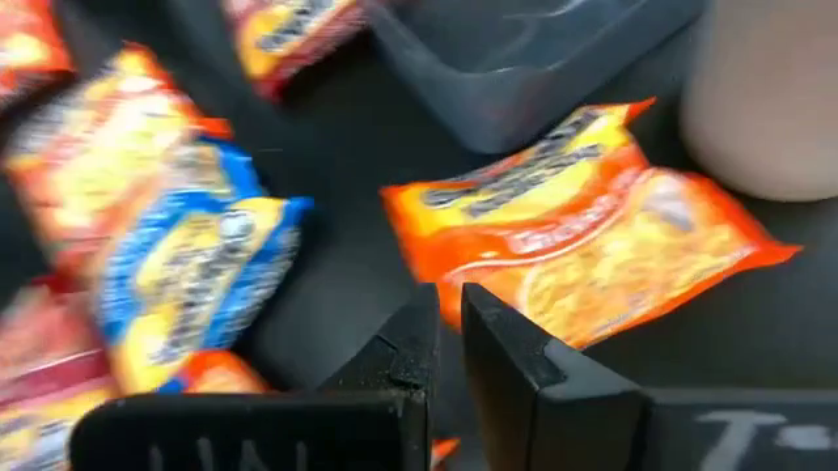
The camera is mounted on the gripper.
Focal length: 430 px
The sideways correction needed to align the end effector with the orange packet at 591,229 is 6.3cm right.
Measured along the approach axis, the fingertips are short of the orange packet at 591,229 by 7.3cm.
